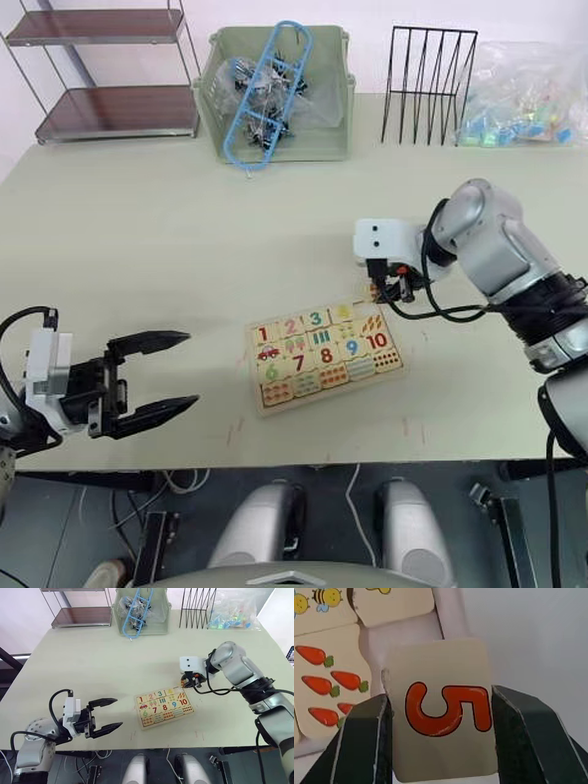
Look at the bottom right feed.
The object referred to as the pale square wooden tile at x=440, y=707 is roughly 3.5 cm long.
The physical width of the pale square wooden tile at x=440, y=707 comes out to 2.4 cm.
